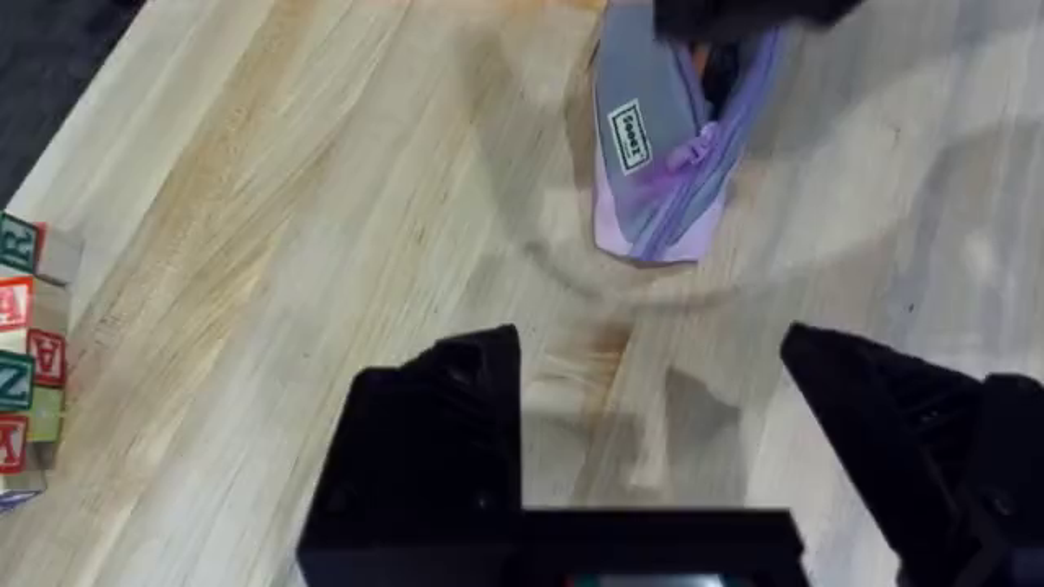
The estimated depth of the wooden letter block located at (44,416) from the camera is 34cm.
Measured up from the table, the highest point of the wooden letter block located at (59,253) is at 3cm.
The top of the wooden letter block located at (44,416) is 2cm above the table.
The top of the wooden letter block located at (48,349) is 2cm above the table.
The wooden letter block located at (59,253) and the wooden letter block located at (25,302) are 4cm apart.
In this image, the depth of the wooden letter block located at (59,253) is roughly 36cm.
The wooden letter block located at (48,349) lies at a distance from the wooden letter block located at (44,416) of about 4cm.
